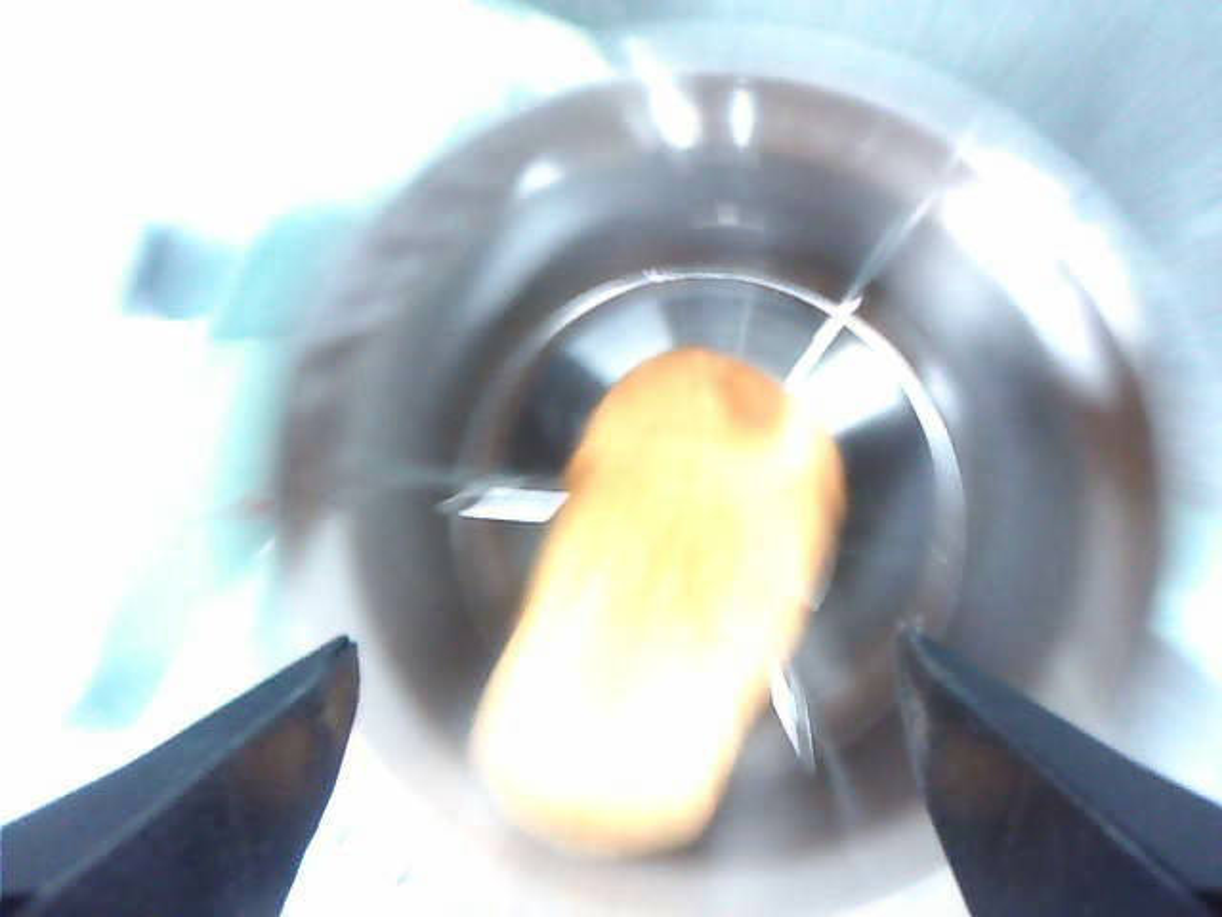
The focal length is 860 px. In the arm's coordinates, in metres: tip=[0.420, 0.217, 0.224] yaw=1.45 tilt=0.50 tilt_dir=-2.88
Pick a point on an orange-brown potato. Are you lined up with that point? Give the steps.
Orange-brown potato: pixel (690, 543)
Spot straight below the gripper: (673, 629)
Offset right in the picture: about 0.004 m
Offset up in the picture: about 0.017 m
Picture right, in the arm's axes = (cos(yaw), sin(yaw)) = (cos(1.45), sin(1.45)) = (0.121, 0.993)
Picture up, in the arm's axes = (-sin(yaw), cos(yaw)) = (-0.993, 0.121)
Move = offset right * picture right + offset up * picture up = 0.004 * (0.121, 0.993) + 0.017 * (-0.993, 0.121) = (-0.016, 0.006) m
Goal = tip + move = (0.420, 0.217) + (-0.016, 0.006) = (0.404, 0.223) m
Length of the move = sqrt((-0.016)^2 + 0.006^2) = 0.017 m
Lined up (within 0.02 m)? 0.017 < 0.02, so yes
